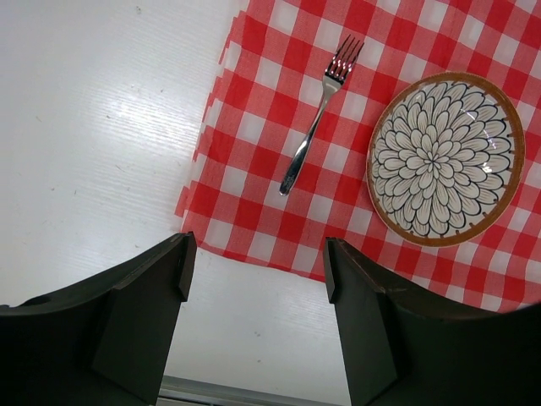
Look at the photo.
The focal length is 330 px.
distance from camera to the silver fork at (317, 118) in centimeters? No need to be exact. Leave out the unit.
39

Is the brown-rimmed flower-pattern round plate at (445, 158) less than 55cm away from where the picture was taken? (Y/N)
Y

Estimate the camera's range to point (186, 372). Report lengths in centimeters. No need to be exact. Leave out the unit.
43

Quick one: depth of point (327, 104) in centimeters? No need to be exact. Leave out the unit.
39

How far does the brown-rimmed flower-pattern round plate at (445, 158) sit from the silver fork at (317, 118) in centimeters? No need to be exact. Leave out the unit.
18

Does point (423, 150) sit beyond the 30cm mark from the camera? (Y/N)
Y

